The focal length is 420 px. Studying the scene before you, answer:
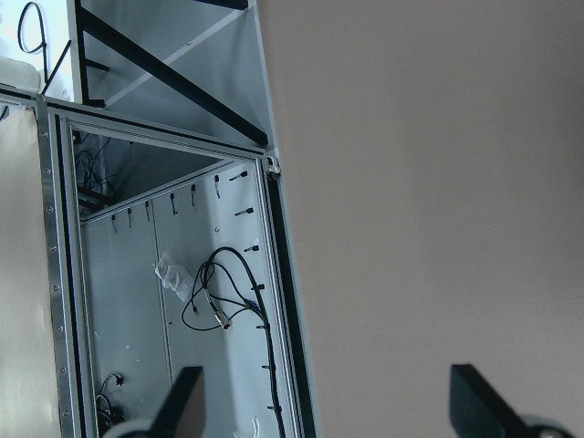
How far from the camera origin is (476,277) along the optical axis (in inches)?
14.42

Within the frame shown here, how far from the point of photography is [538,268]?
1.118 ft

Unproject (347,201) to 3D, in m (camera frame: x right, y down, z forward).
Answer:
(0.056, -0.021, 0.433)

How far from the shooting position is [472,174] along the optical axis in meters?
0.369

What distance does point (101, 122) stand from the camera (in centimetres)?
80.9

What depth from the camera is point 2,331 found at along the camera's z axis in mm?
765

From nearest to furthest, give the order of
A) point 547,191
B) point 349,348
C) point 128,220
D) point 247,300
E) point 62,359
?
point 547,191, point 349,348, point 62,359, point 247,300, point 128,220

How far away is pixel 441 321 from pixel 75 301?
0.602 metres

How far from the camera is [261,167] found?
114.1cm

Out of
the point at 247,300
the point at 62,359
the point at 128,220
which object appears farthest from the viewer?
the point at 128,220

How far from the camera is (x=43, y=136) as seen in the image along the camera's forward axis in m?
0.727

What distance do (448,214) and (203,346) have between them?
981mm

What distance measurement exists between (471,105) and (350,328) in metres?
0.238

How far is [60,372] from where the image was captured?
67.4 cm

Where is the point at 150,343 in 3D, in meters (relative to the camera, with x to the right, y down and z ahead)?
(-0.440, 0.378, 1.312)

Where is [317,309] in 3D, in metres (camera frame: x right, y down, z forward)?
(0.026, 0.094, 0.449)

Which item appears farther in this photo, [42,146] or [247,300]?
[247,300]

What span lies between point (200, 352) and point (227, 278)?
23.6 cm

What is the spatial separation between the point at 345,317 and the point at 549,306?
0.594ft

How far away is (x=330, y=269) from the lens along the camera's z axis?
0.442 metres

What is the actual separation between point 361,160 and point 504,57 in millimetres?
150

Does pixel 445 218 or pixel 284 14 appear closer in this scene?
pixel 445 218
